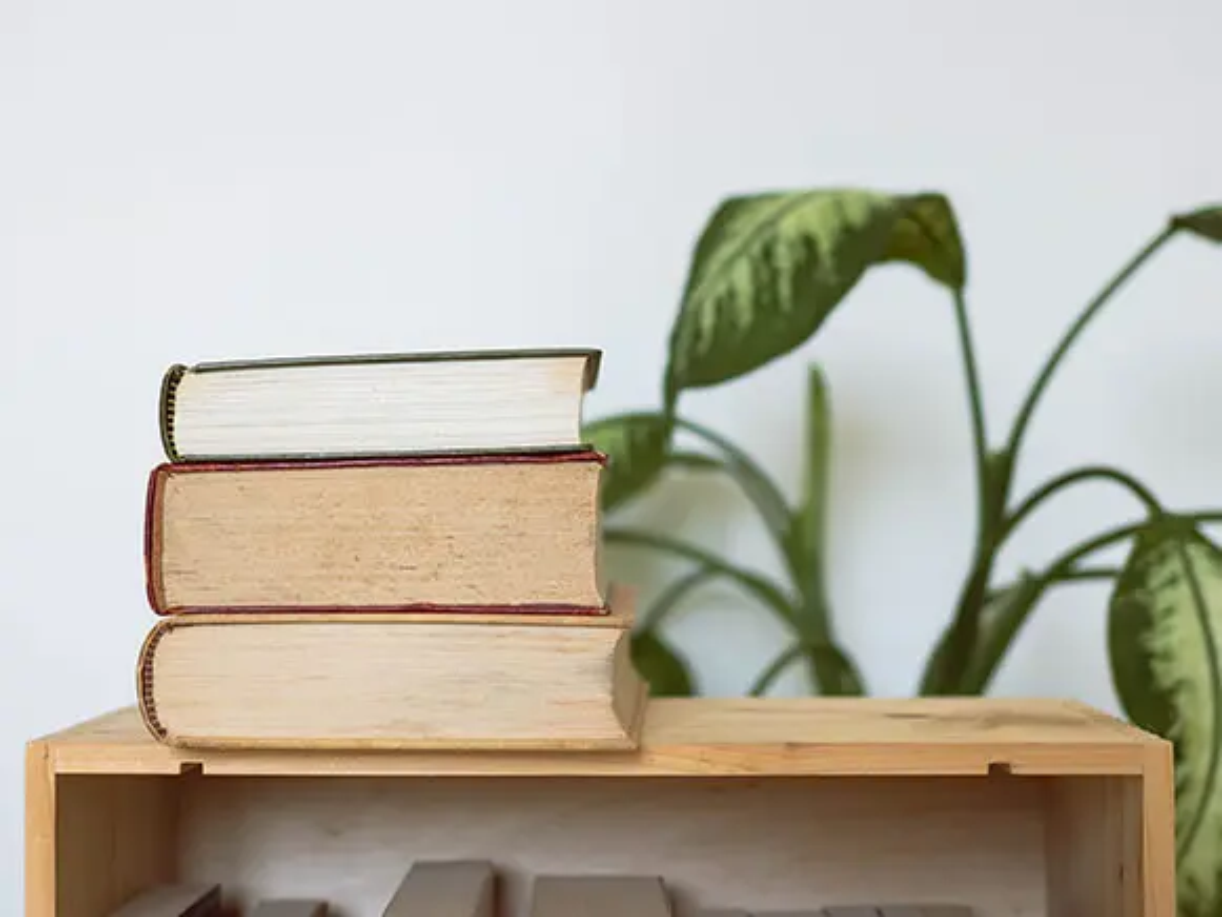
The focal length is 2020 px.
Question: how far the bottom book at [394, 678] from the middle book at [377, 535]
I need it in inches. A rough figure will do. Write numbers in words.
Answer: Two inches.

